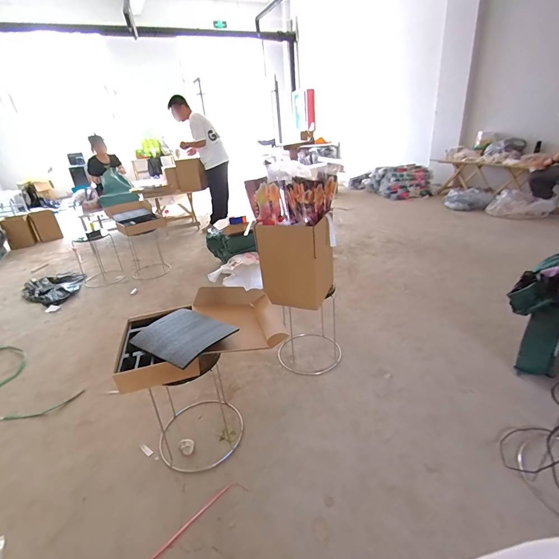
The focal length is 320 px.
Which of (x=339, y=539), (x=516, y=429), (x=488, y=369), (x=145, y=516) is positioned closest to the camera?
(x=339, y=539)

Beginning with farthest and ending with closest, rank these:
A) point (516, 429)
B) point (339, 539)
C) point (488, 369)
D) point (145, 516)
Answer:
point (488, 369) → point (516, 429) → point (145, 516) → point (339, 539)

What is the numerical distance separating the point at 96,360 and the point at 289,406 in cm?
122.0

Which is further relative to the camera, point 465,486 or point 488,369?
point 488,369

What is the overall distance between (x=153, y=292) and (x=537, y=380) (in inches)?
102.30

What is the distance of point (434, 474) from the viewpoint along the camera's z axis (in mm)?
1153

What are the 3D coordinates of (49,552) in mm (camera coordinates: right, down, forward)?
(-753, 894, 1038)

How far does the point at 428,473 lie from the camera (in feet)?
3.796

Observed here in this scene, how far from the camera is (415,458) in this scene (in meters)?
1.206

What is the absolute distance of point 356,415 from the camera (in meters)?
1.421

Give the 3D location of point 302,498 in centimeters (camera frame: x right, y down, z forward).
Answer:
(8.2, 77.6, 112.5)

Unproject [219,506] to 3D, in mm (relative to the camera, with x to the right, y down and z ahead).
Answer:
(-208, 791, 1104)

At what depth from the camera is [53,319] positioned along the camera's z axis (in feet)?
7.940

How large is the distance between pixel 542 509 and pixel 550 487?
0.249 ft

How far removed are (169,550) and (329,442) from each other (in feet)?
2.180

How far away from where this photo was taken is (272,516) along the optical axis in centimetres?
106.6

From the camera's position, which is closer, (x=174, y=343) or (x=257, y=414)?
(x=174, y=343)

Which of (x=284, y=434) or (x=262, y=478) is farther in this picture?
(x=284, y=434)

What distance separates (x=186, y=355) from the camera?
101.1cm

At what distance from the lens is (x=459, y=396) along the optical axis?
4.744 ft

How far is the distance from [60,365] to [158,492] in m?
1.131

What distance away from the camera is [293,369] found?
1.679m

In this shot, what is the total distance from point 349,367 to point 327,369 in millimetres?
116
